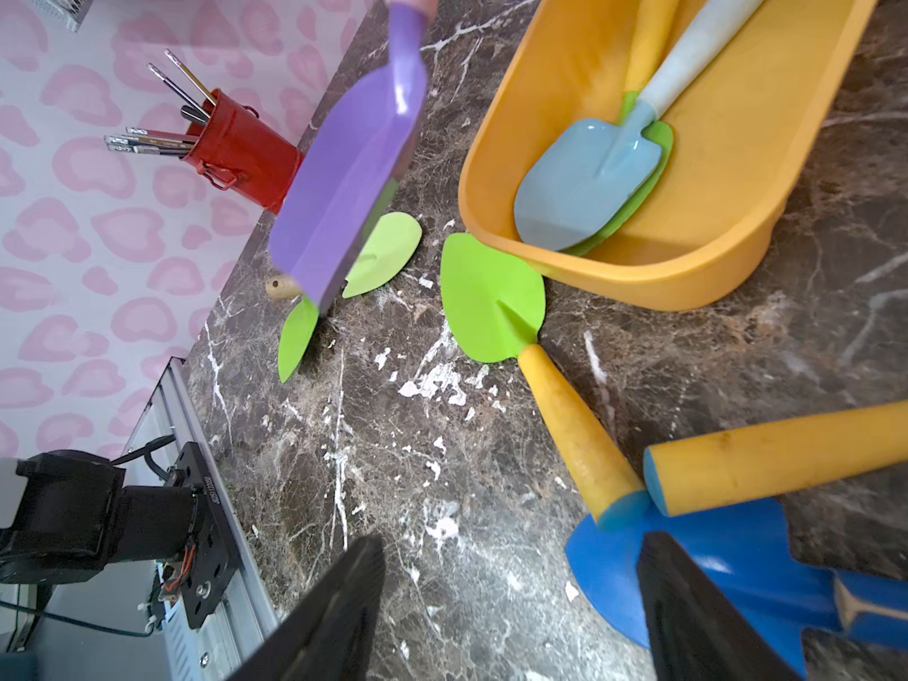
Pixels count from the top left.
> Within 2 inches, is the end effector aimed at the blue blade at (736, 537)?
No.
> To aim straight at the purple shovel at (332, 200), how far up or down in the gripper frame should the gripper travel?
2.7 inches up.
> Is the blue shovel at (789, 597) positioned less than 8 inches from the arm's fingertips?
Yes.
> how much further does the gripper need to advance to be level with the purple shovel at (332, 200)
3.3 inches.
> Determine the left-right offset of the purple shovel at (332, 200) from the fingertips.
2.5 inches to the left.
